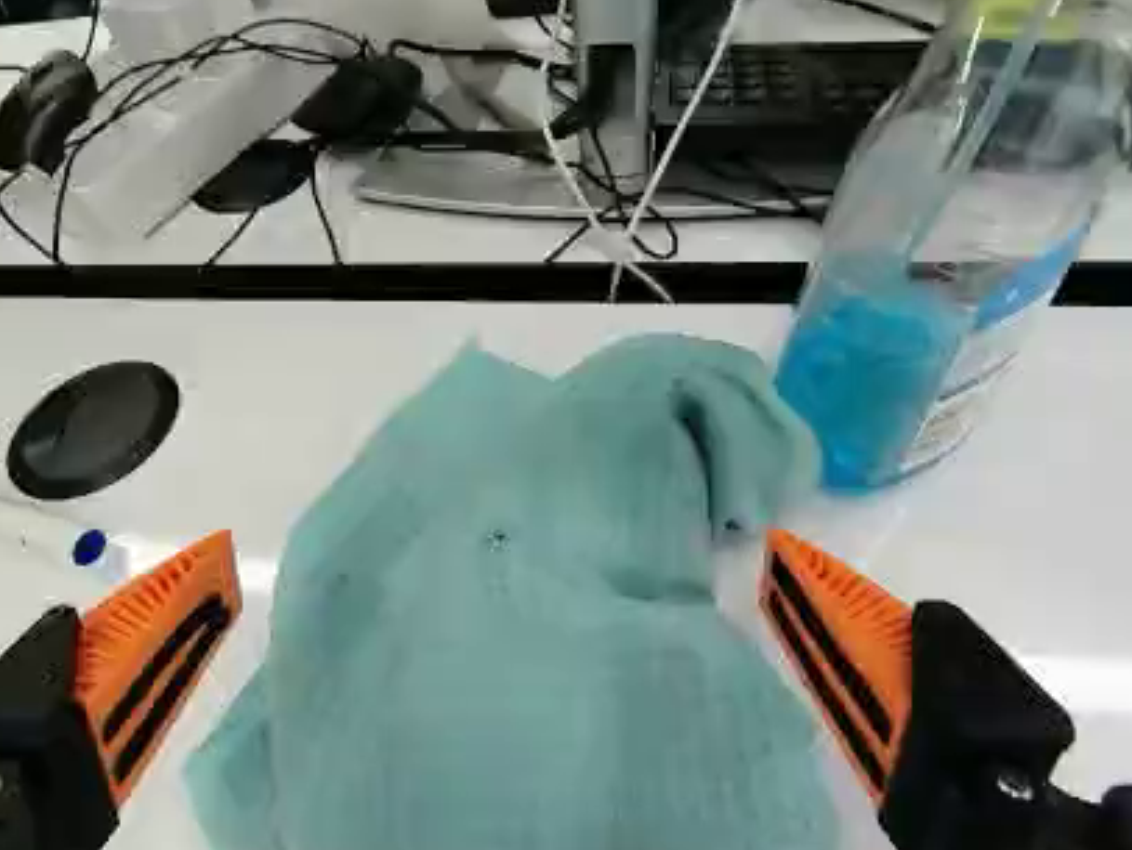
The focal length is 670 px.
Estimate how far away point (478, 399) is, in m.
0.296
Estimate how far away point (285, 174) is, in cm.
45.4
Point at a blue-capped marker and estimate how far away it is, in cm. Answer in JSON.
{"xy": [48, 533], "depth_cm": 28.7}
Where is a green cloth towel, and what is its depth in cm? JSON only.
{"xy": [517, 778], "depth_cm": 18.1}
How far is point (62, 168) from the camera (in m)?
0.399
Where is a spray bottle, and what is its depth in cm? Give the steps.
Pixel: (982, 171)
Edges: (936, 34), (1130, 133)
Size in the image = √((1130 − 936)² + (133 − 34)²) = 218 px
Real size ≈ 5.4 cm
Distance from the camera = focal length × real size ÷ size in the image = 670 × 5.4 ÷ 218 = 16.6 cm
